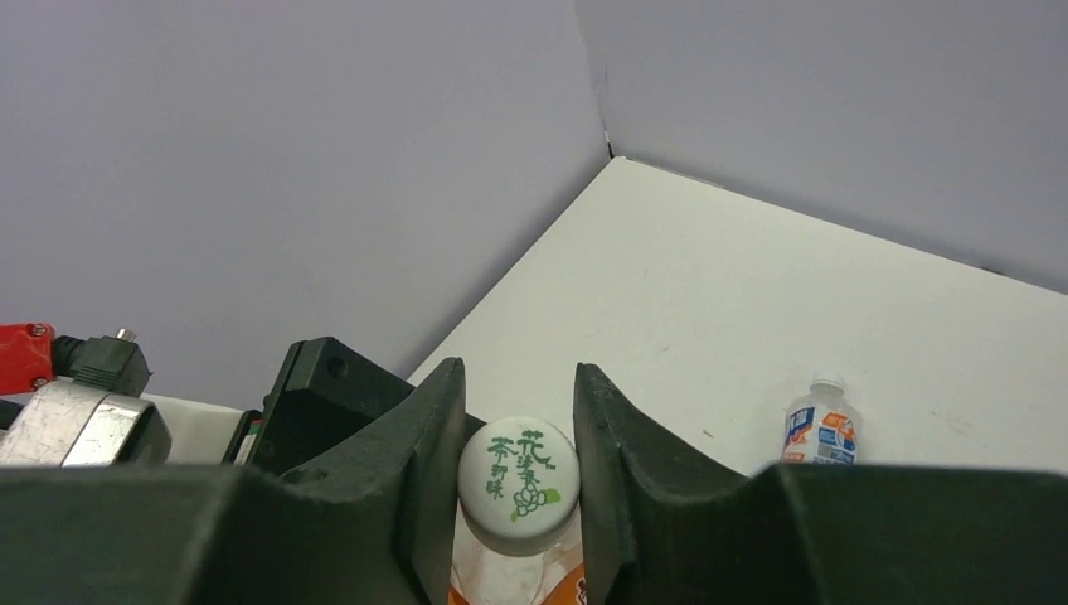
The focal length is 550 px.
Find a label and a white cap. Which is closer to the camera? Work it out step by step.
Label: pixel (821, 434), depth ≈ 52.3 cm
White cap: pixel (516, 479), depth ≈ 12.5 cm
Depths: 12.5 < 52.3
Answer: white cap
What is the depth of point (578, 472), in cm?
12.7
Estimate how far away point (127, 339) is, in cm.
14.6
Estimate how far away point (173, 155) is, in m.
0.48
